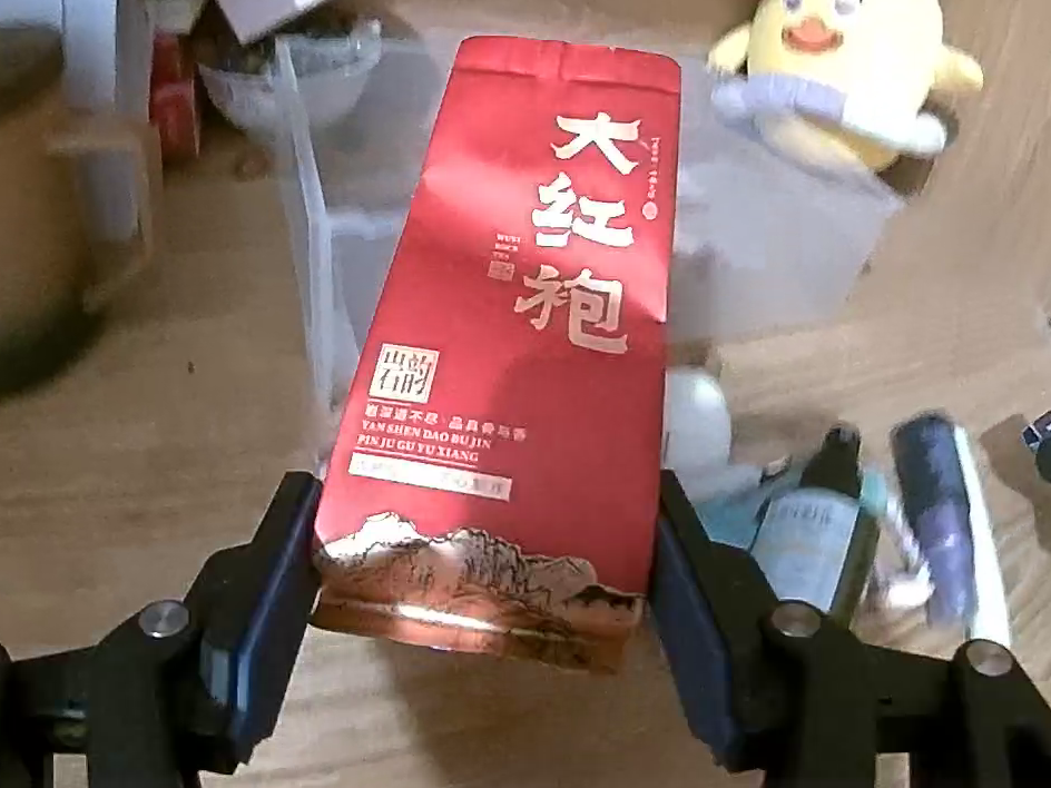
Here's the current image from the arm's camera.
Any idea how wide the red tea packet at <484, 516> is? (Unit: cm)
Answer: 5.3
What's the depth to the red tea packet at <484, 516>? (Unit: cm)
Answer: 10.4
